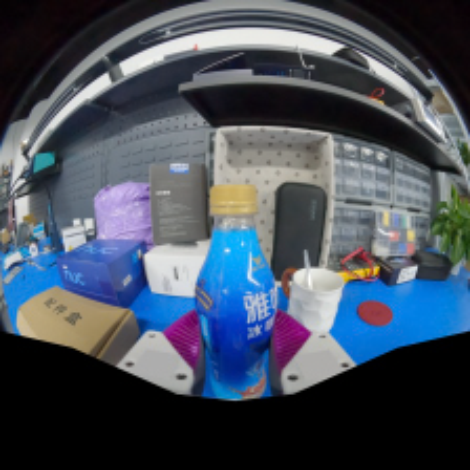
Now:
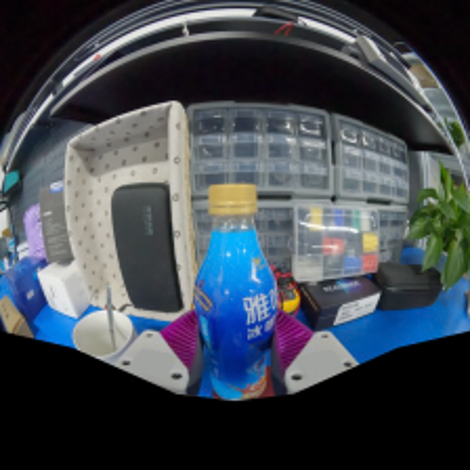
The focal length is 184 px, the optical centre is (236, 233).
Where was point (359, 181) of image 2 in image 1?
[404, 196]
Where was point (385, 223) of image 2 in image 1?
[416, 225]
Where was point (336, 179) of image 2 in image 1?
[393, 194]
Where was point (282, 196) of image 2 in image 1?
[366, 203]
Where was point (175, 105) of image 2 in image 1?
[330, 136]
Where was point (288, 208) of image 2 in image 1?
[369, 211]
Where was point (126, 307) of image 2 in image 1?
hidden
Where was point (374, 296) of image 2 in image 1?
[415, 268]
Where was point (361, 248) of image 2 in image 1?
[406, 239]
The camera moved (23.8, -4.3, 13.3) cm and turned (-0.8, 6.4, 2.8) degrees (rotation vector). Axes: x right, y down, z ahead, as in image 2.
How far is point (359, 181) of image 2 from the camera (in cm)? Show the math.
Same point in image 1: (404, 196)
Lens distortion: too large to triangulate
Estimated depth ≈ 31.4 cm
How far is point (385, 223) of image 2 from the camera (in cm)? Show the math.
Same point in image 1: (416, 225)
Lens distortion: too large to triangulate
Estimated depth ≈ 33.8 cm
